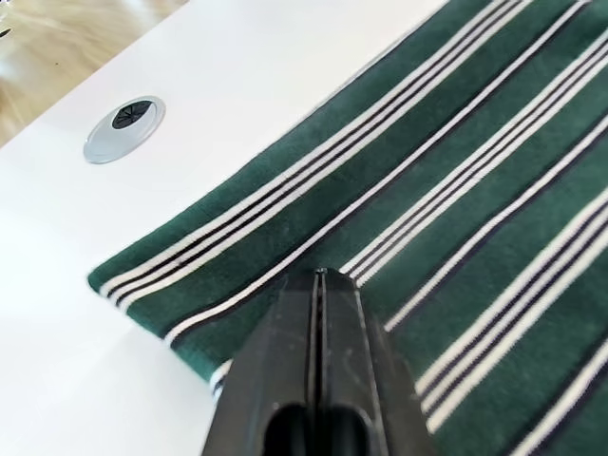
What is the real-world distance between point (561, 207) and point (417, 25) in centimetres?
10.8

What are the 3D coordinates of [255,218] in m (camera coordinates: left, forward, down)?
(0.021, 0.108, -0.011)

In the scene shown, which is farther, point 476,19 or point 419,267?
point 476,19

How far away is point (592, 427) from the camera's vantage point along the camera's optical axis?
6.9cm

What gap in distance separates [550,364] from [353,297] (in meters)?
0.054

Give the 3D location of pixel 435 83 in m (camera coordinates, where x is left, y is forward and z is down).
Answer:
(-0.053, 0.124, -0.071)

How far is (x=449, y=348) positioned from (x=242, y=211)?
0.083 m

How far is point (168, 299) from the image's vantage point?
9.6 centimetres

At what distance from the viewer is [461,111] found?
0.116m

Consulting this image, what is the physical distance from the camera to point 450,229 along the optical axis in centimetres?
9.5

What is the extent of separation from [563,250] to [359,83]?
0.336 ft

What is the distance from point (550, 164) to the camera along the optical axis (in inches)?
3.87

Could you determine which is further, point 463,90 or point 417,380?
point 463,90

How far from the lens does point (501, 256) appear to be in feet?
0.292

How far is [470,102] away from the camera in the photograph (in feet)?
0.384

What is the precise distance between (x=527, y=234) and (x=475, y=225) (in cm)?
1.5

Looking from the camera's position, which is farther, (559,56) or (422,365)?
(559,56)

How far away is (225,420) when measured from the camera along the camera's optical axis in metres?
0.051

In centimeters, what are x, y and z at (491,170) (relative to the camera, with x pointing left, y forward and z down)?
(-6.4, 10.2, -2.7)

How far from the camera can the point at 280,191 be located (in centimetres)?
11.2

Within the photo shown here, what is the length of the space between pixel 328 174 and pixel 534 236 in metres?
0.072
